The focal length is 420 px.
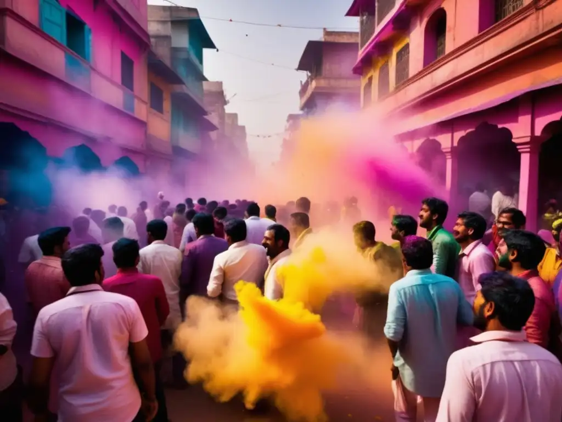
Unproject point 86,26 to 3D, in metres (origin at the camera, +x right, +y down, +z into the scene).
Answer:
(-5.23, -4.96, 11.22)

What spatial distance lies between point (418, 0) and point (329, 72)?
1598 cm

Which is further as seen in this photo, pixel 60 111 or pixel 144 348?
pixel 60 111

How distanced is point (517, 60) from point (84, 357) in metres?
9.14

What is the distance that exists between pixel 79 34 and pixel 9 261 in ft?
23.1

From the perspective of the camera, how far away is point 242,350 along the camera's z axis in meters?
3.92

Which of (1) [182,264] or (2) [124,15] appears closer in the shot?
(1) [182,264]

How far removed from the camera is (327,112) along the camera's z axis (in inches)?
1101

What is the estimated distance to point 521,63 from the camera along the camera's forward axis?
8203 mm

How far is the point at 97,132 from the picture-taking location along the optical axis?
11.6 metres

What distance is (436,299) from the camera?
2.87 meters

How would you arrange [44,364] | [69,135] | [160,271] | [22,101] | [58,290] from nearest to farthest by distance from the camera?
[44,364], [58,290], [160,271], [22,101], [69,135]

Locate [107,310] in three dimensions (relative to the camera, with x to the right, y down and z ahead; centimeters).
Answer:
(-97, 56, 234)

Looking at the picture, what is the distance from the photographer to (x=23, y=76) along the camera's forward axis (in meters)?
8.45

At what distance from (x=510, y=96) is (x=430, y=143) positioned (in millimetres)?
5443

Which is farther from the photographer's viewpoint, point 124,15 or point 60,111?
point 124,15

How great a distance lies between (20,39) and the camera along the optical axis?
8.16 m

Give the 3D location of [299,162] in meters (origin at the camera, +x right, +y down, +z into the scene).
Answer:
(0.97, -2.47, 21.39)

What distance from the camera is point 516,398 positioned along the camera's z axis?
1.72m

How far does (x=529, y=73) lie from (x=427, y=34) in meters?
5.23

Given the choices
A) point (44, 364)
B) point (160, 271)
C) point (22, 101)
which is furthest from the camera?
point (22, 101)

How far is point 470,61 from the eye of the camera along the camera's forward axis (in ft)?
32.5

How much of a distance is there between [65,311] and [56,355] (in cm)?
27
